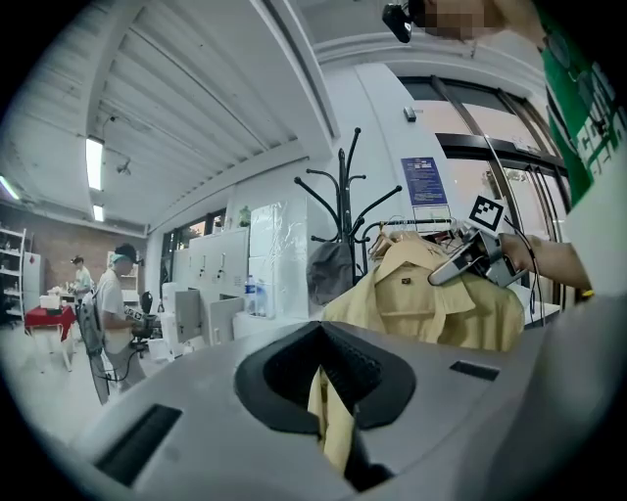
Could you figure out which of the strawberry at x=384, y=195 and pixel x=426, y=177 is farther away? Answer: This photo doesn't show any strawberry.
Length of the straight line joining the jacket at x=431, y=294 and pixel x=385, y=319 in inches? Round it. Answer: ~4 inches
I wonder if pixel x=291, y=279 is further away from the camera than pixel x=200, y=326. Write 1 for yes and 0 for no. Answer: 0
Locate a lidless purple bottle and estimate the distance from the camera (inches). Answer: I can't answer that: there isn't a lidless purple bottle in the photo.
